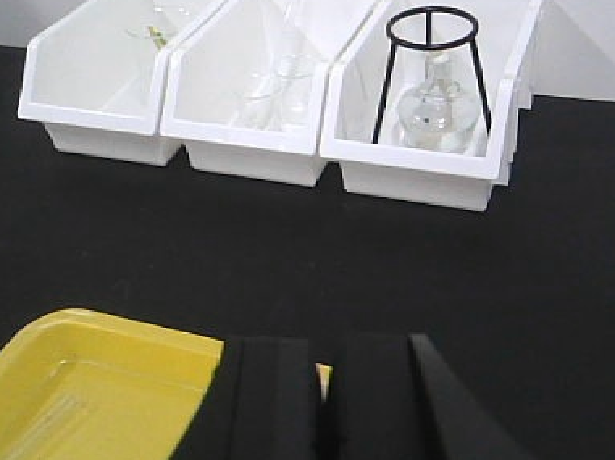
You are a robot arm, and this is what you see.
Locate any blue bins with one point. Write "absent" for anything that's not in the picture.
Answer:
absent
Depth of pixel (488, 355) from the viewer? Report lengths in centimeters.
Answer:
56.3
Give the depth of pixel (460, 234) relative to the camera. Report lengths in centimeters.
Answer:
66.5
Give the pixel coordinates of any white bins. Write "absent" for anything that's not in the picture.
Answer:
(273, 79)
